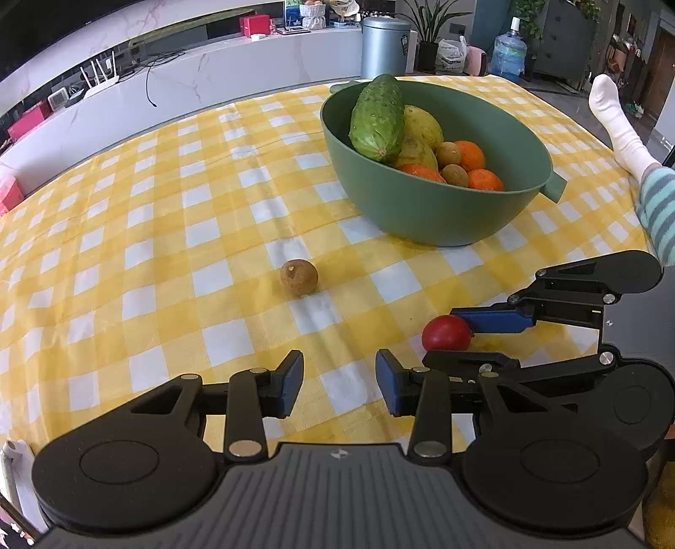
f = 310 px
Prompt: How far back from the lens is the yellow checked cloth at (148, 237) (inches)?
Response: about 9.8 inches

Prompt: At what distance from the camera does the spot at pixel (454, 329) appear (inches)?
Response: about 7.0 inches

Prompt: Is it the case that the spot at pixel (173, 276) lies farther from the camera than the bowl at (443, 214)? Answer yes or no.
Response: yes

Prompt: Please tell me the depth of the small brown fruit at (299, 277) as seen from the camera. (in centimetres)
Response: about 20.4 centimetres

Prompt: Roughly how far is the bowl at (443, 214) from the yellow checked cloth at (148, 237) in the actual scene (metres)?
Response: about 0.248 metres

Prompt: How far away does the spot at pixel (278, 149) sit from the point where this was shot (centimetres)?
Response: about 32.7 centimetres

